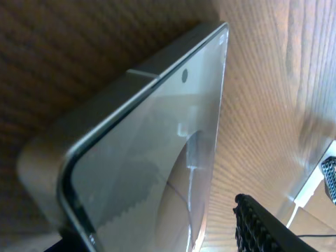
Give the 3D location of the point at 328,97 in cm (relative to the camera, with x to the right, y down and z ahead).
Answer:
(22.5, -4.1, 29.8)

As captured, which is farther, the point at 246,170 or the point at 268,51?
the point at 246,170

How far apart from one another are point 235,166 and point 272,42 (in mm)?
94

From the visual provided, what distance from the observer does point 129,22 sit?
6.6 cm

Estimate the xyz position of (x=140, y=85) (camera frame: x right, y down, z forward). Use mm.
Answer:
(-7, -11, 65)

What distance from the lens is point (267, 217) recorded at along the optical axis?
2.76 inches

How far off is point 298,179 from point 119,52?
520mm

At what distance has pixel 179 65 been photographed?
0.071 meters

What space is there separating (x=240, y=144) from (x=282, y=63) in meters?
0.062

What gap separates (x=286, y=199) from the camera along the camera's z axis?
19.46 inches

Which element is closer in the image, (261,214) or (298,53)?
(261,214)

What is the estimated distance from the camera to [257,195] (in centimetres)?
27.4

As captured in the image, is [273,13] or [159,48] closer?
[159,48]

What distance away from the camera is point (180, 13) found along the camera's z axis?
7.6 centimetres

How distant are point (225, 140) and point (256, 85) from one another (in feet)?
0.129

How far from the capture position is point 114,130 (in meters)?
0.062

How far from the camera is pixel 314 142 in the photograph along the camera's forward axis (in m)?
0.389
